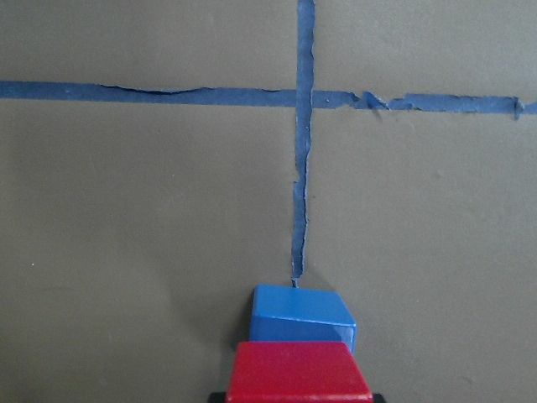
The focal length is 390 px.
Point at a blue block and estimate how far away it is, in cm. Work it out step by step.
Pixel: (288, 314)
Edges: (253, 311), (355, 323)
Apparent size = √((355 − 253)² + (323 − 311)²) = 103 px
True size ≈ 4.9 cm
Depth = focal length × true size ÷ apparent size = 390 × 4.9 ÷ 103 = 18.6 cm
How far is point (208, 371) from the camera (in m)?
0.24
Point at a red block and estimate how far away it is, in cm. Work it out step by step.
Pixel: (273, 371)
Edges: (233, 372), (360, 372)
Apparent size = 360 − 233 = 127 px
True size ≈ 4.8 cm
Depth = focal length × true size ÷ apparent size = 390 × 4.8 ÷ 127 = 14.7 cm
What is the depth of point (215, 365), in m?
0.24
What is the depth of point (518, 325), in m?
0.24
